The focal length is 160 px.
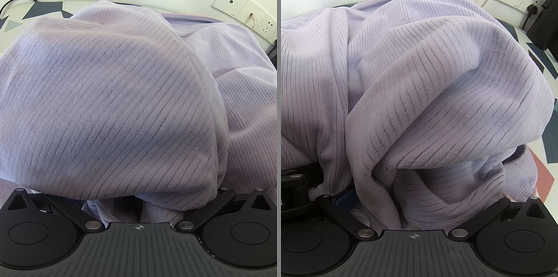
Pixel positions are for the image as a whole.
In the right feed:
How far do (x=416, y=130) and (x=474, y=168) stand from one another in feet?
0.136

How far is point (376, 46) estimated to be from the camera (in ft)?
0.311

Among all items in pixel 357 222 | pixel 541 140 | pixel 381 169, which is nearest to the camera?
pixel 357 222

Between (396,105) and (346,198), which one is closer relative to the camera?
(396,105)

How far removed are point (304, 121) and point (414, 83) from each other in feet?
0.234

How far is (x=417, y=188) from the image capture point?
0.287ft

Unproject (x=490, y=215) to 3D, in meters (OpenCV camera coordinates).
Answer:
(0.035, 0.037, 0.065)

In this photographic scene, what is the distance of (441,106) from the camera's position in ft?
0.246

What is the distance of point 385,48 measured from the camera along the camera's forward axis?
0.297ft

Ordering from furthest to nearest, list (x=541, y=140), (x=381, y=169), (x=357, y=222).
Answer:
(x=541, y=140) → (x=381, y=169) → (x=357, y=222)

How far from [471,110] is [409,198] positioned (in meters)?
0.061

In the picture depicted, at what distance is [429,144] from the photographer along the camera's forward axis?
73mm

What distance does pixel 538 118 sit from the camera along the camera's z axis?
7.1cm

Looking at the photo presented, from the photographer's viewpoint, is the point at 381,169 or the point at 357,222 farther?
the point at 381,169

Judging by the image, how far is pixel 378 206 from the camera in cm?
8.8

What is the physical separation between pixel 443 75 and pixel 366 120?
43 millimetres

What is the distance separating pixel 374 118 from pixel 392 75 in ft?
0.075

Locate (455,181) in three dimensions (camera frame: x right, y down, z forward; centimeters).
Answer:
(2.1, 2.4, 8.5)

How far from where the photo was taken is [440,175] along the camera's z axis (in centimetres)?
8.6

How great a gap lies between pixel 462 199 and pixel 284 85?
0.133m

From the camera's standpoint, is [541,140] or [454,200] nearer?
[454,200]

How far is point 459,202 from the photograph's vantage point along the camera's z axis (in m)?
0.086

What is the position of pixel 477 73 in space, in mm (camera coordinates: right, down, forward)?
(31, -35, 75)
